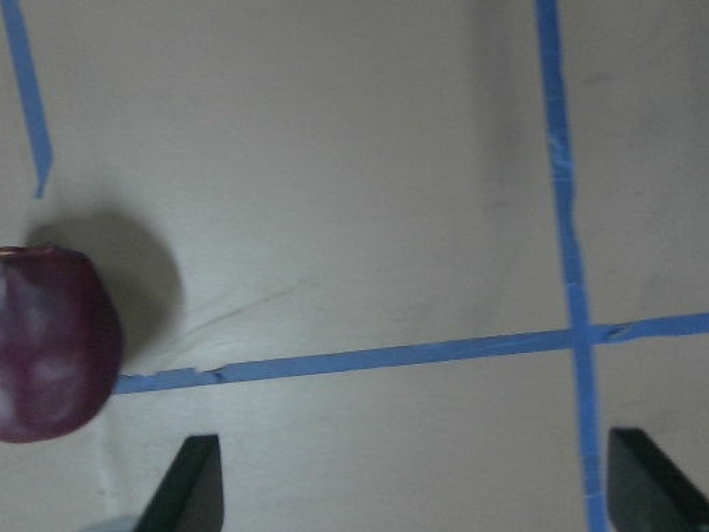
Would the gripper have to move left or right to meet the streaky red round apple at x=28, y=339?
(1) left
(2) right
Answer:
(1) left
